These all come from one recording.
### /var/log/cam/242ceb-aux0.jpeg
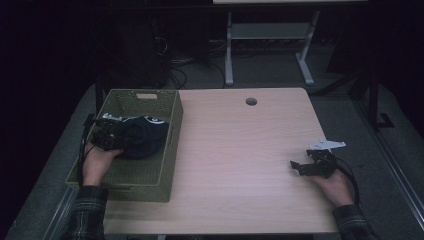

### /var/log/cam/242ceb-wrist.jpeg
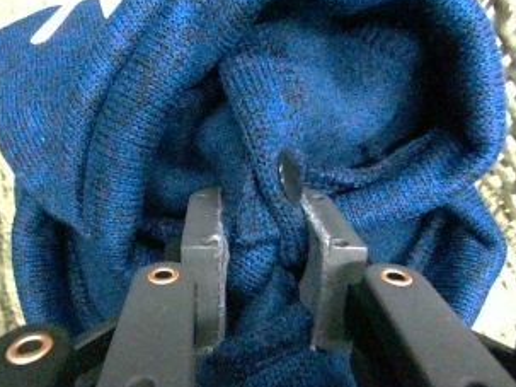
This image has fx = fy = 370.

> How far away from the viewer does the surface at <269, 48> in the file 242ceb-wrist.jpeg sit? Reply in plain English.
It's roughly 88 millimeters from the lens.
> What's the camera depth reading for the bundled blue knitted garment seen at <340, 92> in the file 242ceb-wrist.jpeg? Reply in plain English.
Close to 98 millimeters.
